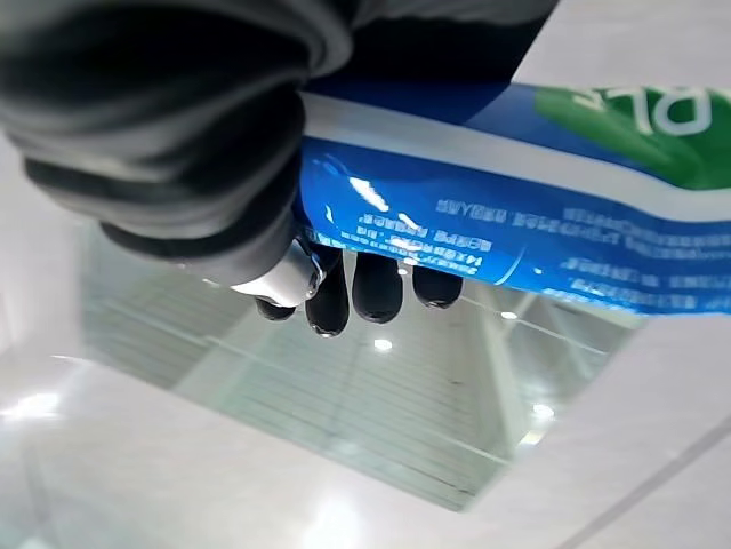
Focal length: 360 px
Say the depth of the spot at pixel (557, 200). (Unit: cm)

7.6 cm

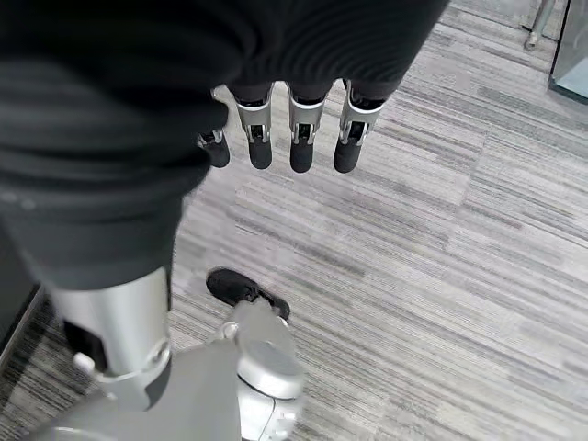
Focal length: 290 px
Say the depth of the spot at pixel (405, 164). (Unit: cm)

61.6 cm

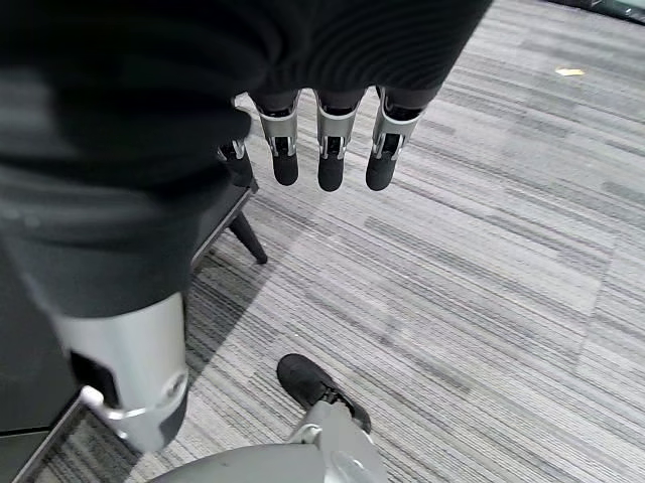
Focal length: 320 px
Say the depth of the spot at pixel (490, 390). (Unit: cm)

50.1 cm

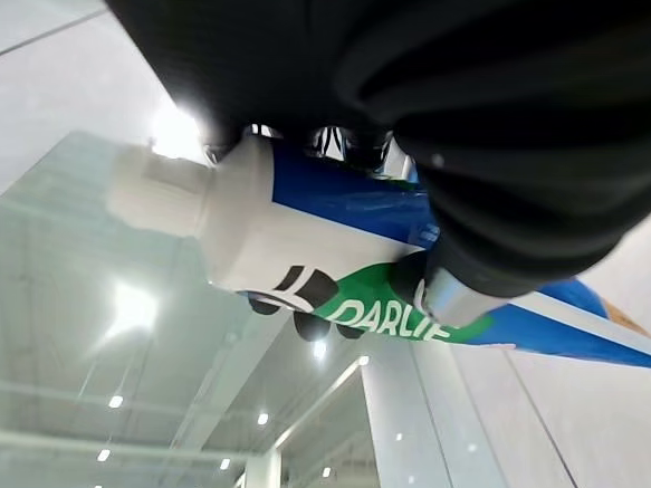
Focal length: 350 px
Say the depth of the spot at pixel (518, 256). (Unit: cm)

6.7 cm

